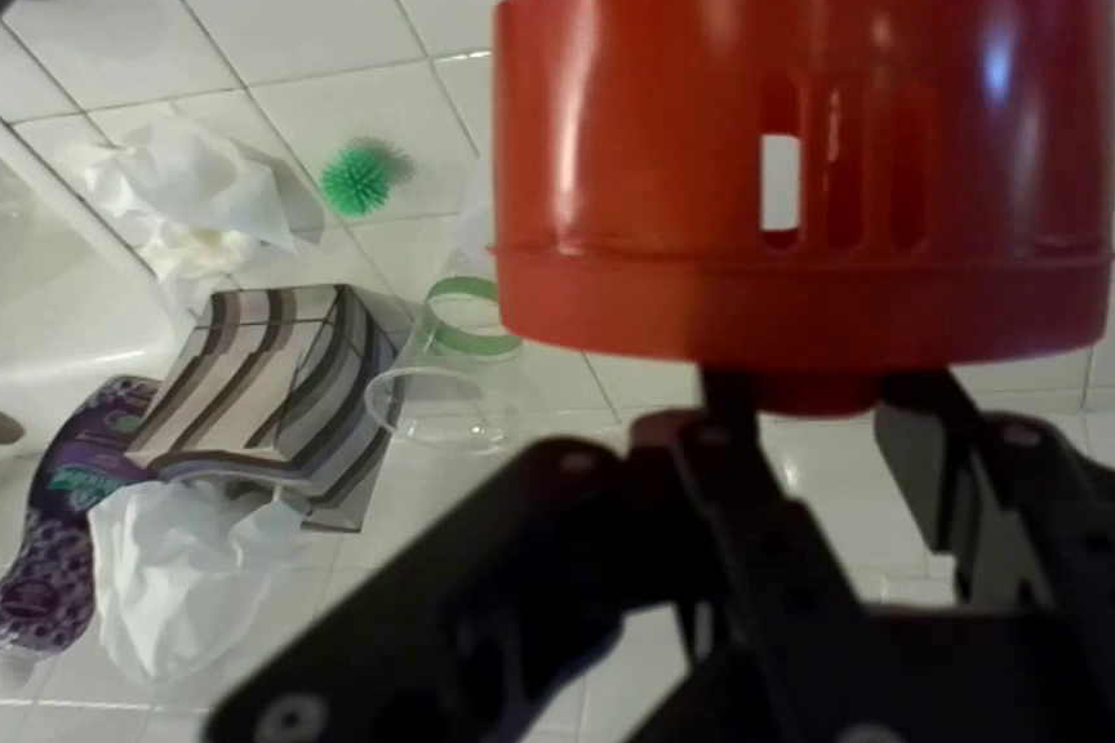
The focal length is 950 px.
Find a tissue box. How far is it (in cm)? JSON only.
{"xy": [256, 417], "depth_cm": 58.6}
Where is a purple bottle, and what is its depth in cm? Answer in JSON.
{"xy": [38, 608], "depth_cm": 66.8}
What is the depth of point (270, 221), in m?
0.568
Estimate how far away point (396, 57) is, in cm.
48.9
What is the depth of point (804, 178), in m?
0.131
